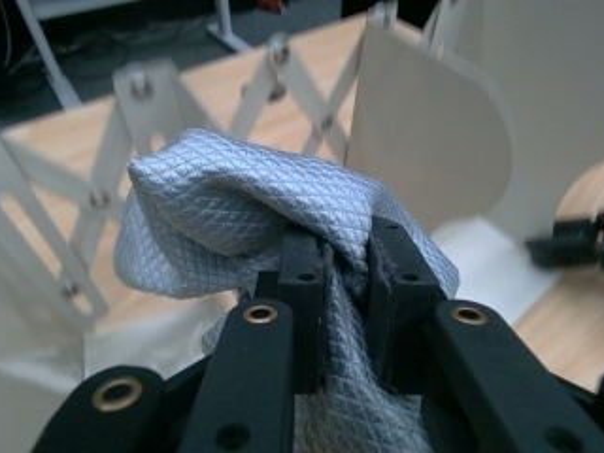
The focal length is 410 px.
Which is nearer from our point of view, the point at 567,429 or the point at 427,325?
the point at 567,429

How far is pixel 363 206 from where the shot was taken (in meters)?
0.097

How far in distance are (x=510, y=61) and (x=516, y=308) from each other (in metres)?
0.158

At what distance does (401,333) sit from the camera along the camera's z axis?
0.253 feet

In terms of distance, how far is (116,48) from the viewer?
1.789 m

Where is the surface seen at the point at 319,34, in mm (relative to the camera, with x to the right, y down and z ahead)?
(23, -250, 533)

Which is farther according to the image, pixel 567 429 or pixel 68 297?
pixel 68 297

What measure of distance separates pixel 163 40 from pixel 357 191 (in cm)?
203.5

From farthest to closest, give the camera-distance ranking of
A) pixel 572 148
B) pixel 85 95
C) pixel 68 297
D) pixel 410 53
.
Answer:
pixel 85 95
pixel 572 148
pixel 68 297
pixel 410 53

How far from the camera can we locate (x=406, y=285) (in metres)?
0.074

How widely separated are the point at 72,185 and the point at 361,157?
16.0cm

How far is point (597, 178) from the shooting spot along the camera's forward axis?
361 millimetres

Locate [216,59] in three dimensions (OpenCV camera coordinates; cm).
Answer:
(-36.6, -71.2, 174.2)

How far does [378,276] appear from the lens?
84 millimetres

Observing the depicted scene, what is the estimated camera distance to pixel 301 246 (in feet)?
0.295

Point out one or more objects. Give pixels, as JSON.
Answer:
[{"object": "grey quilted cloth", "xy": [248, 201]}]

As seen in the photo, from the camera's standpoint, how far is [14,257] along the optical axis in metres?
0.182

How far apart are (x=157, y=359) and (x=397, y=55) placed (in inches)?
8.53
